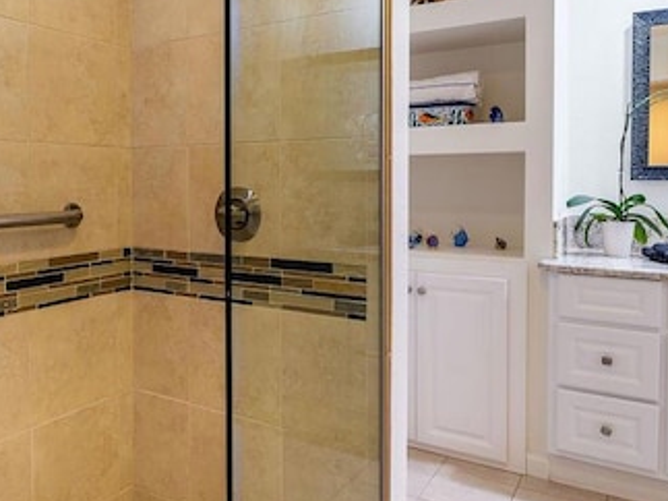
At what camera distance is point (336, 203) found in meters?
1.18

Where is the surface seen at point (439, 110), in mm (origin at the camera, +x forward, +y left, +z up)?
(2389, -434, 611)

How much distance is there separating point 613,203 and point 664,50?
642 millimetres

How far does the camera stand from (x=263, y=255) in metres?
1.03

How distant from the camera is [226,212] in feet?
2.75

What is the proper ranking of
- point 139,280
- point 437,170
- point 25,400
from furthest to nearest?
point 437,170 > point 139,280 > point 25,400

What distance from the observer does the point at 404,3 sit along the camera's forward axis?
51.5 inches

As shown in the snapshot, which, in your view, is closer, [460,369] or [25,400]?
[25,400]

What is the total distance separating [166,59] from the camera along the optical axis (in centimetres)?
156

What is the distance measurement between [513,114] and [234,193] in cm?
199

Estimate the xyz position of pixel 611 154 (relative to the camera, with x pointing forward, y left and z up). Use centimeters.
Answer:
(246, -113, 42)

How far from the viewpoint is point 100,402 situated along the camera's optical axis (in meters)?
1.63

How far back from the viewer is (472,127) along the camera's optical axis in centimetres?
226

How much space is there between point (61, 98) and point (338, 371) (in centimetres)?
104

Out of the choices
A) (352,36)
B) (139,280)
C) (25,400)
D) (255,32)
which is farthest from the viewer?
(139,280)

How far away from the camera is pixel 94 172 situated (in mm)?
1536

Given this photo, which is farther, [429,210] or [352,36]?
[429,210]

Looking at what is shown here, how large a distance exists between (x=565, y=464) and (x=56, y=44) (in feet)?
7.39

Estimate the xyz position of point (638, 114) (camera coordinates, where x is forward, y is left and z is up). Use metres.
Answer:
(2.39, -1.21, 0.57)

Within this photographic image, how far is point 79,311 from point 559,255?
1772 millimetres

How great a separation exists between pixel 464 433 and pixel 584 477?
41 centimetres

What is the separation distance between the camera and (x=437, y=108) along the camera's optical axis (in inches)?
94.1

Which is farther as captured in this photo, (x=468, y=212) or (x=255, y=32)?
(x=468, y=212)
